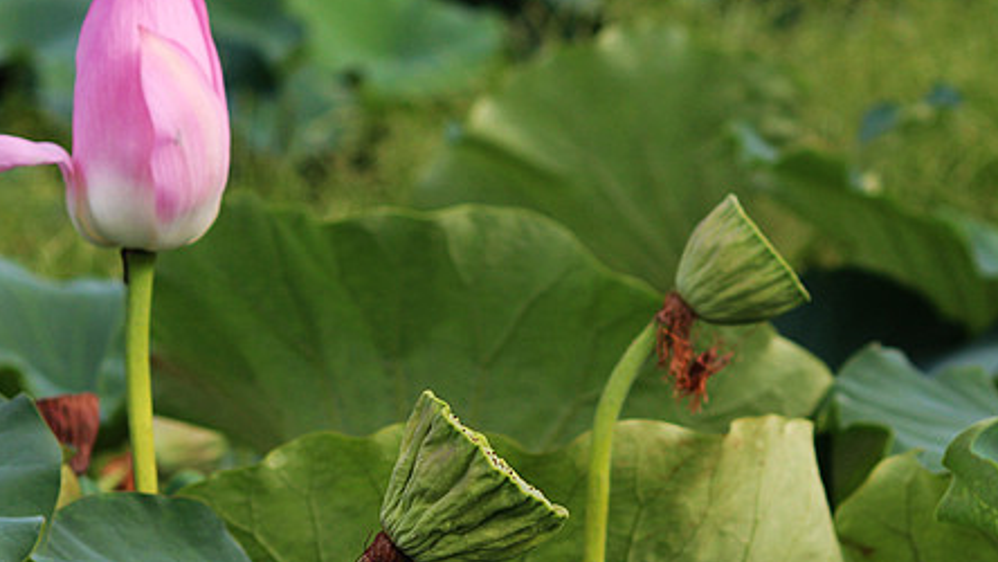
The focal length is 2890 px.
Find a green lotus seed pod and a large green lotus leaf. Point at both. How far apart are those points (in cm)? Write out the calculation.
Green lotus seed pod: at (459, 495), depth ≈ 110.0 cm
Large green lotus leaf: at (419, 331), depth ≈ 171.2 cm
Difference in the image plane ≈ 6.4 cm
Depth difference = 171.2 - 110.0 = 61.2 cm
Total distance = sqrt(difference in the image plane^2 + depth difference^2) = sqrt(6.4^2 + 61.2^2) = 61.5 cm
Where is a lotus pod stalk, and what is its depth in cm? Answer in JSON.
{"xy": [697, 291], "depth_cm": 131.9}
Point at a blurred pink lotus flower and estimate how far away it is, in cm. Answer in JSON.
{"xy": [131, 113], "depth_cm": 132.6}
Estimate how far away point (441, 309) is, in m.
1.71
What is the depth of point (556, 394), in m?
1.71
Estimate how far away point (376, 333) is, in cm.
172.1
